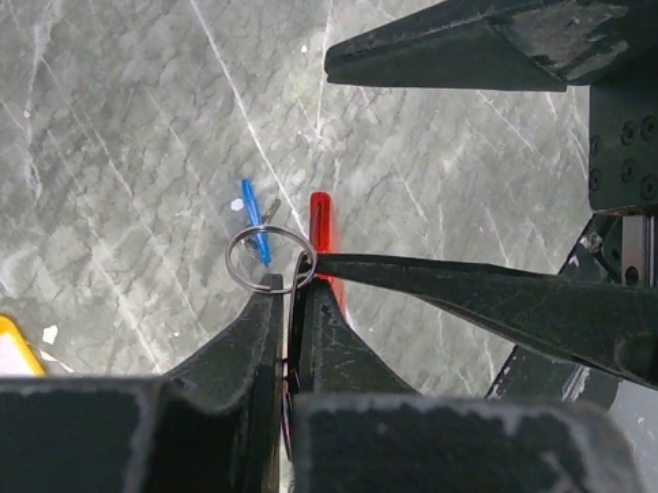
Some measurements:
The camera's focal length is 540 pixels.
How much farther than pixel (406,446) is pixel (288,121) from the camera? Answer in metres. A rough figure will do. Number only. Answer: 0.27
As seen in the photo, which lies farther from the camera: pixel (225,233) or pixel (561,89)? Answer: pixel (225,233)
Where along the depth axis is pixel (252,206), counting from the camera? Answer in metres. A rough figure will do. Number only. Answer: 0.29
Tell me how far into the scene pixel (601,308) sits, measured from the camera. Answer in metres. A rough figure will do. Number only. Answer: 0.10
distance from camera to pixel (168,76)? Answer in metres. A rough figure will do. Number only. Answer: 0.27
